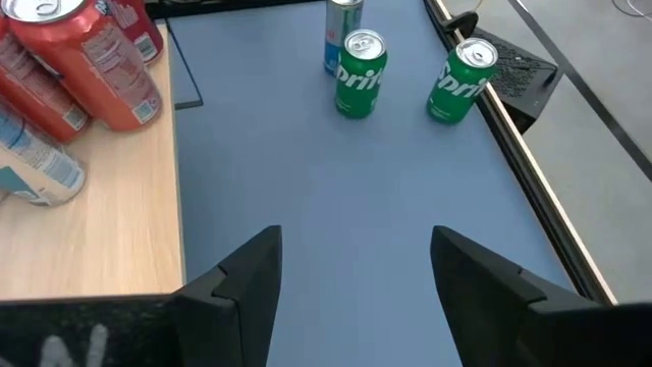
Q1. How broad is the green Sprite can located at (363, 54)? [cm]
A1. Somewhere near 6.0 centimetres.

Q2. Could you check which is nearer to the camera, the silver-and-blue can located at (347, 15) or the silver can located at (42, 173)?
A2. The silver can is nearer the lens.

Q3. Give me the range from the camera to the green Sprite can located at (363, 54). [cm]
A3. Roughly 42.1 centimetres from the viewpoint.

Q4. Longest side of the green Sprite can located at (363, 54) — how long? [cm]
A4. That's around 12.5 centimetres.

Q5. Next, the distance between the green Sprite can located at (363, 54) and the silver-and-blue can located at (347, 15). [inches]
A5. I get 3.4 inches.

